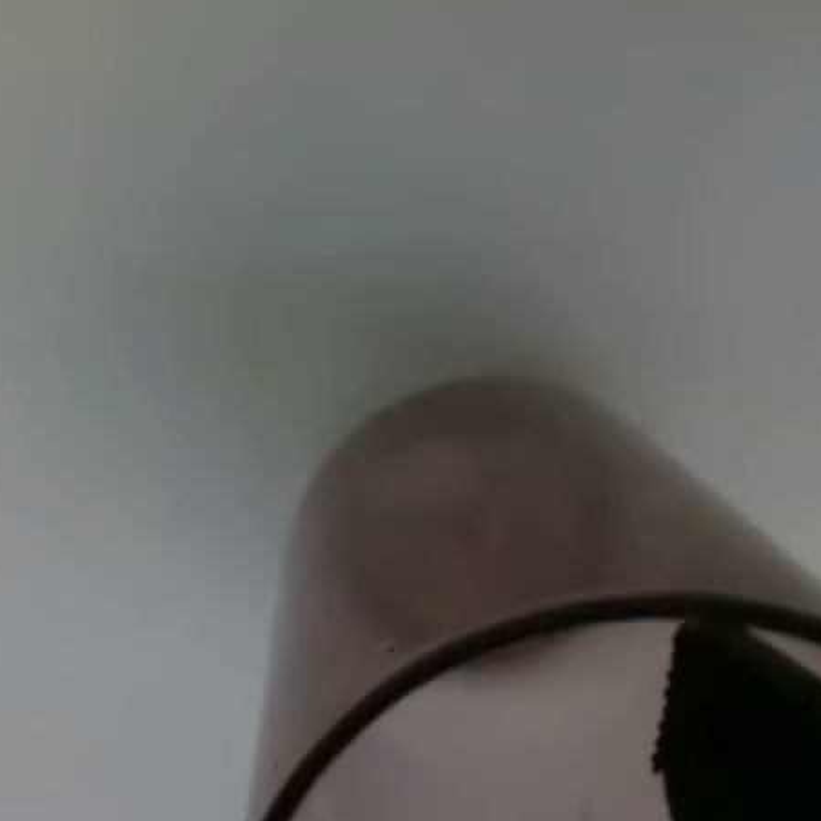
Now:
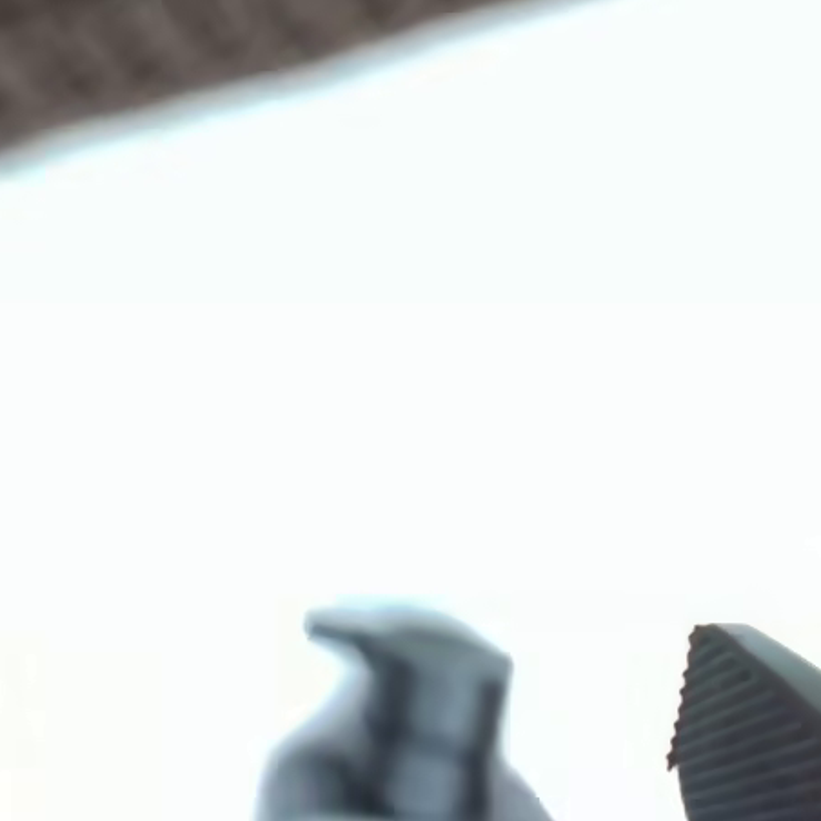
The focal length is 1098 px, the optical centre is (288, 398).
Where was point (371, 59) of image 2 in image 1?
out of view
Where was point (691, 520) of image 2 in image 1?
out of view
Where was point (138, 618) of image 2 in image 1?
out of view
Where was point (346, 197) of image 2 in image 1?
out of view
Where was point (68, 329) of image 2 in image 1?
out of view
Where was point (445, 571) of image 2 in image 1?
out of view
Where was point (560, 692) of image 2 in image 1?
out of view
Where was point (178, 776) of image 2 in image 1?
out of view
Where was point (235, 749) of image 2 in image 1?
out of view
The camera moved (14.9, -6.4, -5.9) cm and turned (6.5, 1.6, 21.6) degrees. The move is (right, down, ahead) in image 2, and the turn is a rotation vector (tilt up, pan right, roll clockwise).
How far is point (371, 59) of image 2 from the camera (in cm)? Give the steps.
Match in image 1: out of view, so can't triangulate
Depth by eye ~ 23.7 cm
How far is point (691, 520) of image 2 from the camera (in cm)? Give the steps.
Match in image 1: out of view, so can't triangulate
Depth by eye ~ 25.6 cm
